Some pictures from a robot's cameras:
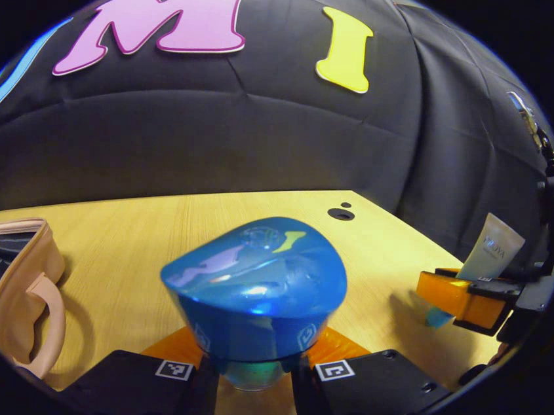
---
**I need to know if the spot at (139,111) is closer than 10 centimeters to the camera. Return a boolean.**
false

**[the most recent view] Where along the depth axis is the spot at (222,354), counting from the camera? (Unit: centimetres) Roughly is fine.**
roughly 7 centimeters

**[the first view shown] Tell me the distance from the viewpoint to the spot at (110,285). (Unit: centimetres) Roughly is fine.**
roughly 17 centimeters

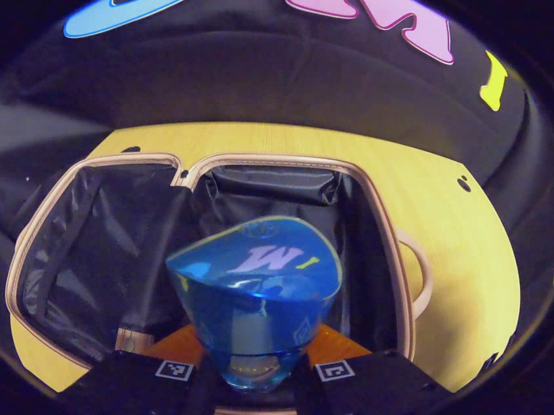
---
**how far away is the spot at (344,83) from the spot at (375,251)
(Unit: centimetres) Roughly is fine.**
roughly 32 centimeters

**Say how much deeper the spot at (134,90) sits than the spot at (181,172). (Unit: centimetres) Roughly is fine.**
roughly 6 centimeters

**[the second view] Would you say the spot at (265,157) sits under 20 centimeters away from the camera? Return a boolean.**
false

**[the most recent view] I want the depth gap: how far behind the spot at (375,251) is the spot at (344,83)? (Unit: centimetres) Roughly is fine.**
roughly 10 centimeters

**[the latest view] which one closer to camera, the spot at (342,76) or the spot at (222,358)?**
the spot at (222,358)

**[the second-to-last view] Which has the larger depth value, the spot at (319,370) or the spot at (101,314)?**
the spot at (101,314)

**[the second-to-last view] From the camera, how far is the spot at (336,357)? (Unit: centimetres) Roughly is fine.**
roughly 7 centimeters

